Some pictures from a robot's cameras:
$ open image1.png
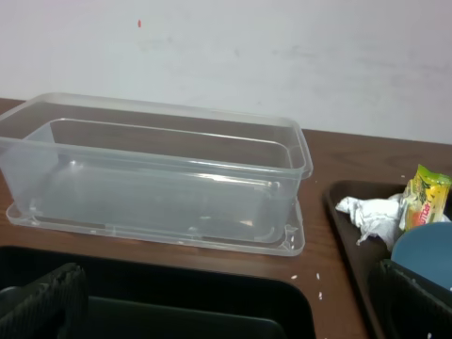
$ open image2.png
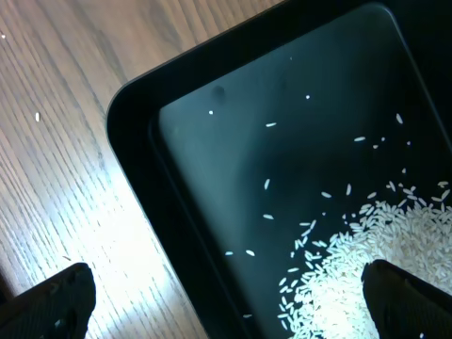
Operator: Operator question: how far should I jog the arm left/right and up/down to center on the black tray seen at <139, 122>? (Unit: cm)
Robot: Left by 5.3 cm; up by 1.5 cm.
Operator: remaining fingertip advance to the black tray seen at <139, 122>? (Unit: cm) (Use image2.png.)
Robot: 11.2 cm.
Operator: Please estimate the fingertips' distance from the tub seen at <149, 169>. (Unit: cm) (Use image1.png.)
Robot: 20.7 cm.
